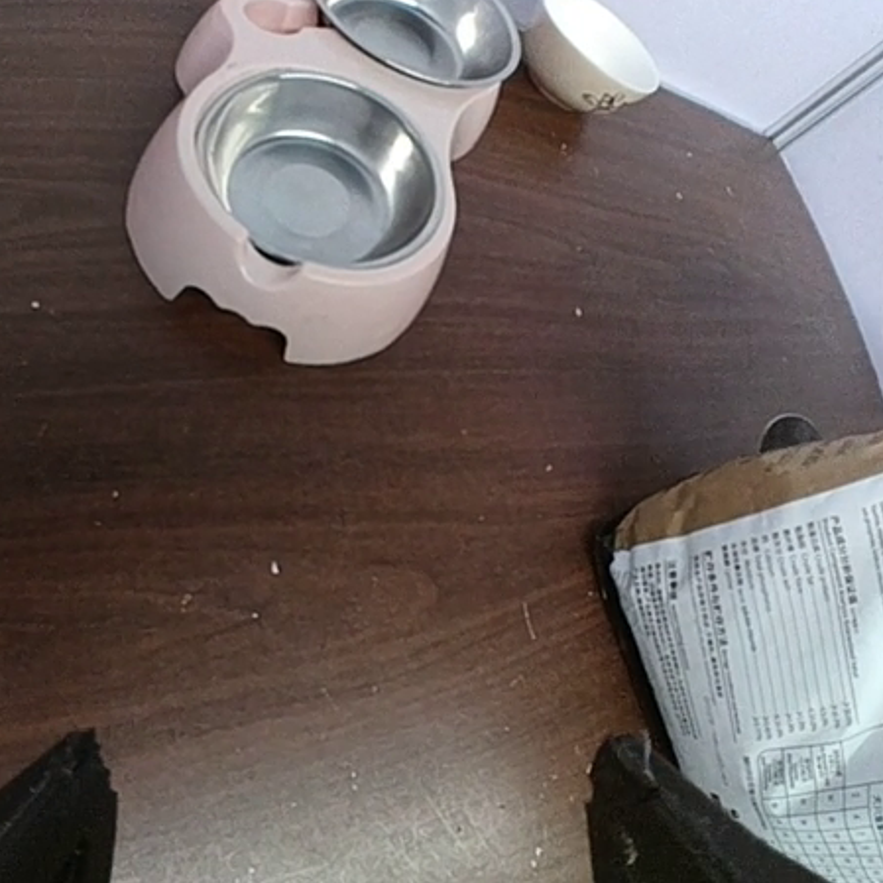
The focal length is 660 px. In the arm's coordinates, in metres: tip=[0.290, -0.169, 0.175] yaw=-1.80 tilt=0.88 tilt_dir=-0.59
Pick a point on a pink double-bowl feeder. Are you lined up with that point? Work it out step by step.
Pink double-bowl feeder: at (292, 197)
Where the gripper would land, going straight down: (184, 719)
Error right in the image ≈ 0.029 m
Error up in the image ≈ 0.242 m
Image right, in the arm's axes = (cos(yaw), sin(yaw)) = (cos(-1.80), sin(-1.80)) = (-0.227, -0.974)
Image up, in the arm's axes = (-sin(yaw), cos(yaw)) = (0.974, -0.227)
Move = error right * image right + error up * image up = 0.029 * (-0.227, -0.974) + 0.242 * (0.974, -0.227) = (0.229, -0.083) m
Goal = tip + move = (0.290, -0.169) + (0.229, -0.083) = (0.519, -0.252) m
Distance to move = sqrt(0.229^2 + (-0.083)^2) = 0.244 m
Lined up (within 0.02 m)? 0.244 >= 0.02, so no
